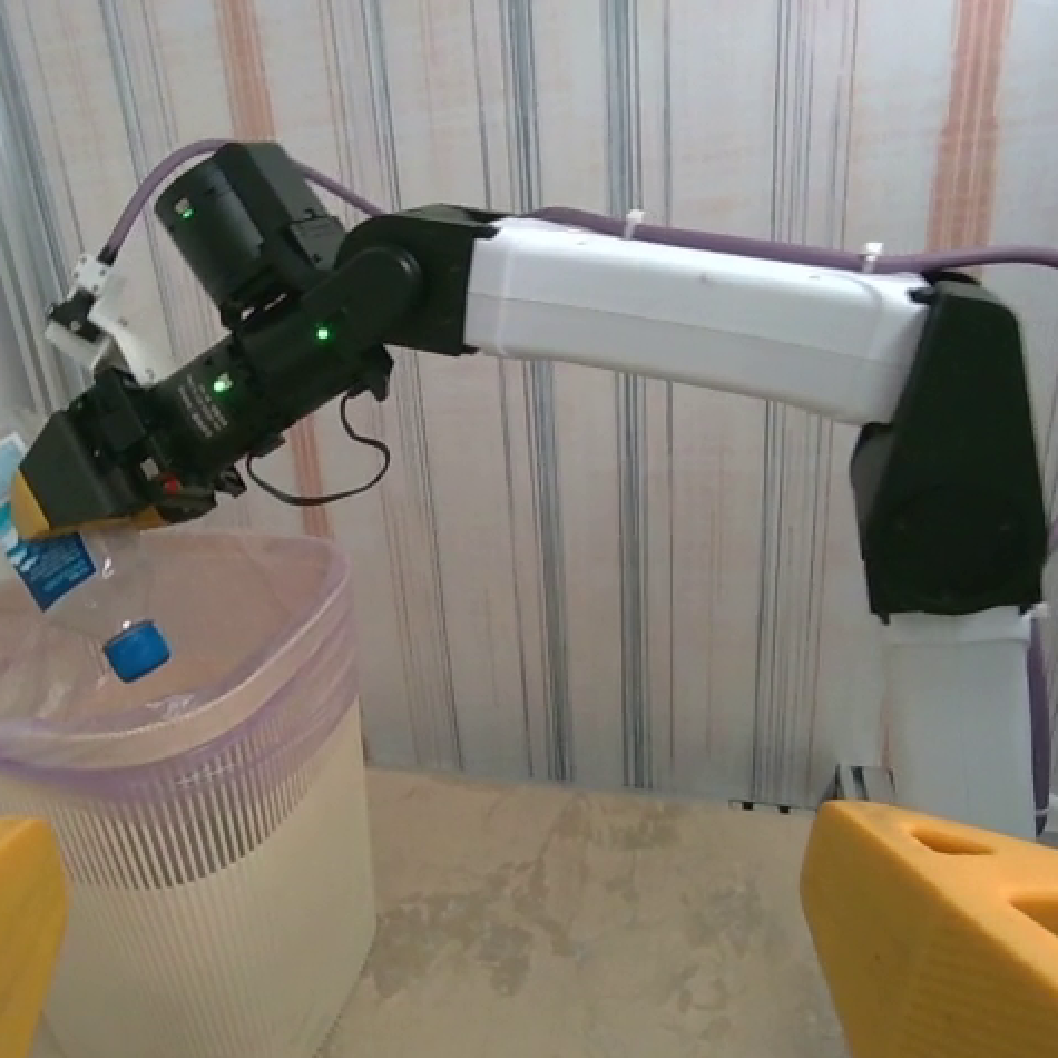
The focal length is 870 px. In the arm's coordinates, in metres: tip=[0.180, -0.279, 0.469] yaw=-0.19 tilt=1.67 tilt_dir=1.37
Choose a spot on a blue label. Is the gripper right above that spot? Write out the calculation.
Blue label: pixel (52, 566)
Spot straight below the gripper: below the picture
Error right in the picture ≈ -0.207 m
Error up in the picture ≈ 0.338 m
Picture right, in the arm's axes = (cos(yaw), sin(yaw)) = (cos(-0.19), sin(-0.19)) = (0.982, -0.189)
Picture up, in the arm's axes = (-sin(yaw), cos(yaw)) = (0.189, 0.982)
Move = error right · picture right + error up · picture up = -0.207 · (0.982, -0.189) + 0.338 · (0.189, 0.982) = (-0.139, 0.371) m
New position = tip + move = (0.180, -0.279) + (-0.139, 0.371) = (0.041, 0.092) m
Length of the move = √((-0.139)² + 0.371²) = 0.396 m
Lined up (within 0.02 m)? 0.396 ≥ 0.02, so no
